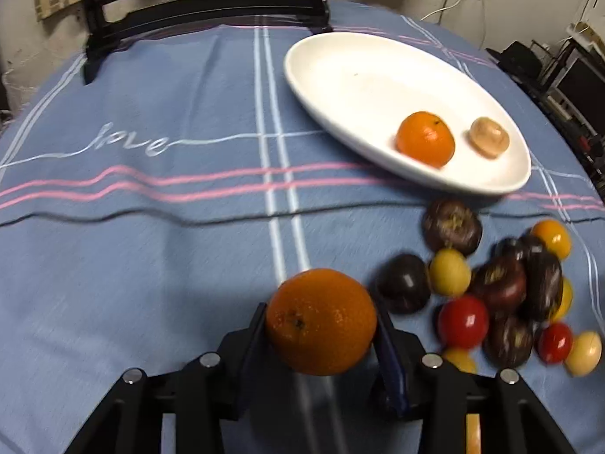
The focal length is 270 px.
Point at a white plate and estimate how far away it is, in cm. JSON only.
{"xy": [355, 82], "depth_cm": 24.1}
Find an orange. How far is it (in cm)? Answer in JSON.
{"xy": [321, 317], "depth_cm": 9.4}
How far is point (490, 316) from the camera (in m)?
0.130
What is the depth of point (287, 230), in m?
0.155
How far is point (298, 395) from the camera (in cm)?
11.3
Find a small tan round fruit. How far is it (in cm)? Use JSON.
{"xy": [492, 140], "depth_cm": 20.0}
